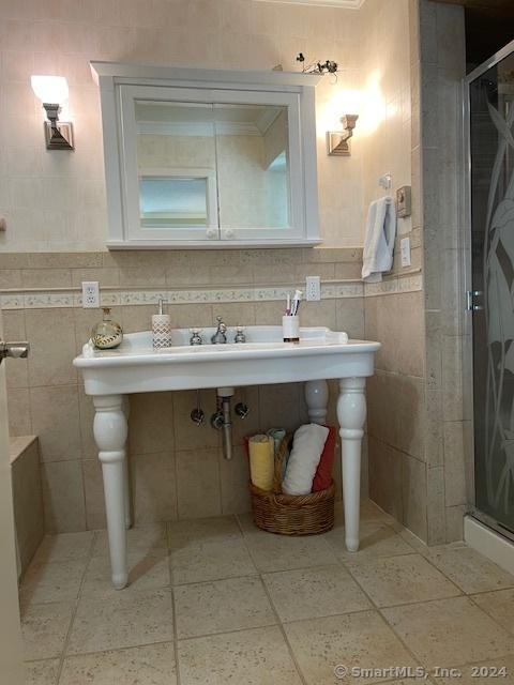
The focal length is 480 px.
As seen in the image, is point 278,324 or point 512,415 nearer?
point 512,415

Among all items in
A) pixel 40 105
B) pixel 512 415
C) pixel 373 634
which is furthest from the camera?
pixel 40 105

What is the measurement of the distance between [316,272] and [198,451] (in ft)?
3.07

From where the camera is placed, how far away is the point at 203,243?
196cm

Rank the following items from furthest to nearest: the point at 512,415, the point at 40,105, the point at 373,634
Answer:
the point at 40,105
the point at 512,415
the point at 373,634

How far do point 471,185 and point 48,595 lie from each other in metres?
1.95

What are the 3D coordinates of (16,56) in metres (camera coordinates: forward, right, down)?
(1.86, -0.93, -1.10)

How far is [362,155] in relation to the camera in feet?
7.04

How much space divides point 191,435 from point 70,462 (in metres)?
0.51

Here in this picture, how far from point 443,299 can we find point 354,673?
1179 millimetres

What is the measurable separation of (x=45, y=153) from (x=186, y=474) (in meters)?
1.43

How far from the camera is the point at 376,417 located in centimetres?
213

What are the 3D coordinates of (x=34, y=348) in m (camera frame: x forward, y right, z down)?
(1.93, -0.89, 0.02)

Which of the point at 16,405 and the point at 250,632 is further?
the point at 16,405

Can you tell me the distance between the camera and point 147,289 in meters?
2.00

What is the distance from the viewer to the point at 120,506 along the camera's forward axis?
4.99 ft

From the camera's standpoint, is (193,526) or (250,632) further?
(193,526)

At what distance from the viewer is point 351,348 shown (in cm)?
159

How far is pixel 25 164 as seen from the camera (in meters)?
1.89

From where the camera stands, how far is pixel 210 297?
6.71ft

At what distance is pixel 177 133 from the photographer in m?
1.95

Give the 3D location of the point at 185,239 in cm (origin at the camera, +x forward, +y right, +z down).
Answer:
(195, -29, -42)

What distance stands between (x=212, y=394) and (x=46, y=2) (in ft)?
5.51
